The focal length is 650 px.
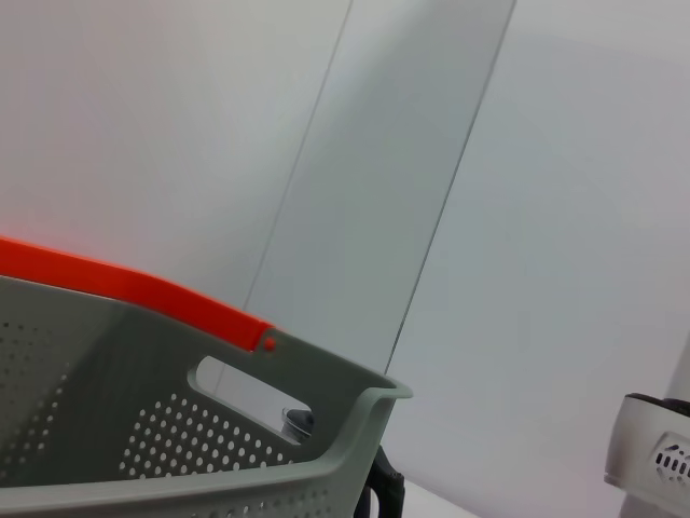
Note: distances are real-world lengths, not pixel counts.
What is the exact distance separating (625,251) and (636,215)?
0.05 meters

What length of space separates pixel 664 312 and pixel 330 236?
434 mm

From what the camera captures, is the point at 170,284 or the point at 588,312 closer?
the point at 170,284

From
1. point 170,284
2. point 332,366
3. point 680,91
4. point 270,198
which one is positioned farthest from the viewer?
point 680,91

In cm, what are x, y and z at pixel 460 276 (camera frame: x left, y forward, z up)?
(-17.4, 93.4, -1.9)

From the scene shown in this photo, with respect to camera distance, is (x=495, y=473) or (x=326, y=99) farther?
(x=495, y=473)

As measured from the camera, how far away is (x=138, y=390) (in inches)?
18.74

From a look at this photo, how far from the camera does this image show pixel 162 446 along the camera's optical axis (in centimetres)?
46.3

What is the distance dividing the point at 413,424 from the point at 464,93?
18.43 inches

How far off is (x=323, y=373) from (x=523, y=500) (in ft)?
1.89

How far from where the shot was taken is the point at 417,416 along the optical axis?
37.12 inches

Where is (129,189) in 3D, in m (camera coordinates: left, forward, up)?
(0.154, 0.489, 0.055)

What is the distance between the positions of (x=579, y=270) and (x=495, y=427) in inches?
9.44

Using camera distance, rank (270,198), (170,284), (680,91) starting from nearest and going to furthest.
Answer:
1. (170,284)
2. (270,198)
3. (680,91)

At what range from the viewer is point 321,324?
0.76 metres

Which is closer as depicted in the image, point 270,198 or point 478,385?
point 270,198

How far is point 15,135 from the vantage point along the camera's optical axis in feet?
1.34

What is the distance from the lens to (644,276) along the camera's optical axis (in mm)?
837

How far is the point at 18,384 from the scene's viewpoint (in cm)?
43.7

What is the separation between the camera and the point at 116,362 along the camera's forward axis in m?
0.48

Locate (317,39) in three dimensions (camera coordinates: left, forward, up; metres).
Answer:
(0.019, 0.612, 0.208)

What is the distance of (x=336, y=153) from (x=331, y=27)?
0.13m

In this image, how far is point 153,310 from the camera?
1.592 feet
